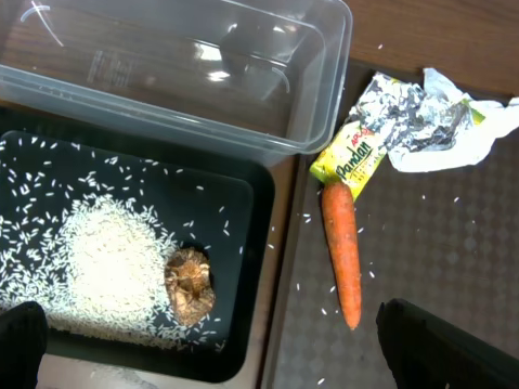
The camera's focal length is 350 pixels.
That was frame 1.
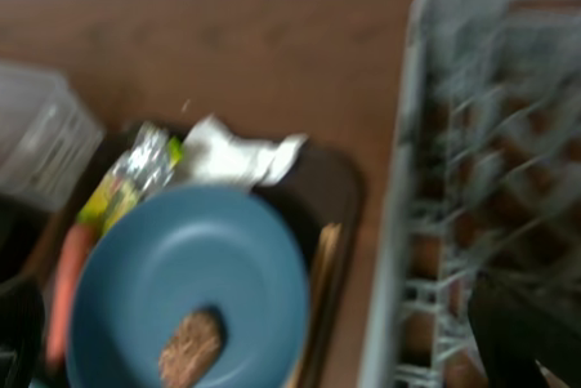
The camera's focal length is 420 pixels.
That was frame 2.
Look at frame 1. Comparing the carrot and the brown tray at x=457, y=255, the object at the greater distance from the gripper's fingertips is the brown tray.
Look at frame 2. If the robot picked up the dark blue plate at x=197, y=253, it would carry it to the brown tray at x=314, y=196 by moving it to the right in the frame.
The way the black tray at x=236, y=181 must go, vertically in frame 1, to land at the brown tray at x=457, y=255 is down.
